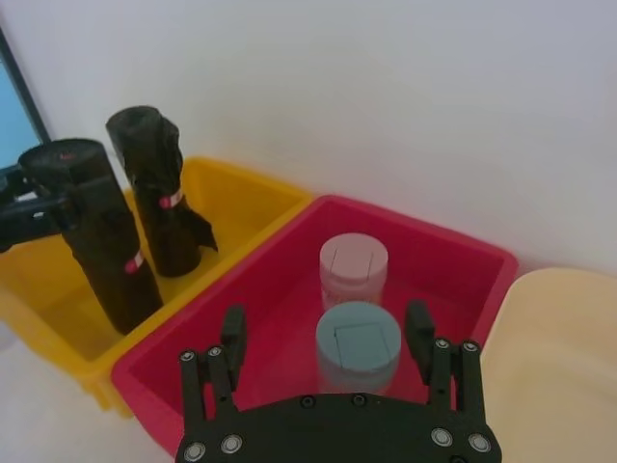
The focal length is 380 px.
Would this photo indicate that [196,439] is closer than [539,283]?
Yes

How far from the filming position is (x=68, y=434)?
26.4 cm

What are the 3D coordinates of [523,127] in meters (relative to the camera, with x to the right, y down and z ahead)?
(0.143, -0.070, 0.252)

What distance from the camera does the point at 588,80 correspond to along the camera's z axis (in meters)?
0.220

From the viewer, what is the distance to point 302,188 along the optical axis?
40.1 cm

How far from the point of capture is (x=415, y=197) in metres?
0.327

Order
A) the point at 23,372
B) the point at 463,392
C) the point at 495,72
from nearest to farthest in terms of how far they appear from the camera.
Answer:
1. the point at 463,392
2. the point at 495,72
3. the point at 23,372

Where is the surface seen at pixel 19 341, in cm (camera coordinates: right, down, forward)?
(-24.9, 9.5, 32.2)

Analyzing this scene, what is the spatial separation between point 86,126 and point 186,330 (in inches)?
20.90

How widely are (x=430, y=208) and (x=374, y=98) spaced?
10.3 cm

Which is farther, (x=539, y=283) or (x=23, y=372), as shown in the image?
(x=23, y=372)

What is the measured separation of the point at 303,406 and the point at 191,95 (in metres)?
0.402

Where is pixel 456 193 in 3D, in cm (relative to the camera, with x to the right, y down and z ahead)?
(11.7, -3.1, 30.4)

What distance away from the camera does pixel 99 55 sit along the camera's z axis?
495mm

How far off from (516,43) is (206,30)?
0.278m

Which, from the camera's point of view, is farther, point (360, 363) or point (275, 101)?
point (275, 101)

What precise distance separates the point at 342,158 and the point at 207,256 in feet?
0.563

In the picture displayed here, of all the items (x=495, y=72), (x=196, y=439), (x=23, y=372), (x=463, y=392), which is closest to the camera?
(x=196, y=439)

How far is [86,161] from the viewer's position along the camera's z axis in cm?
23.3

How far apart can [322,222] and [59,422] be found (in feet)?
0.842

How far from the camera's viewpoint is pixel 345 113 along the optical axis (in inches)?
12.84

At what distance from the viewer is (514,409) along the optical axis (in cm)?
26.2

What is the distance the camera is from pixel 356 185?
359 millimetres
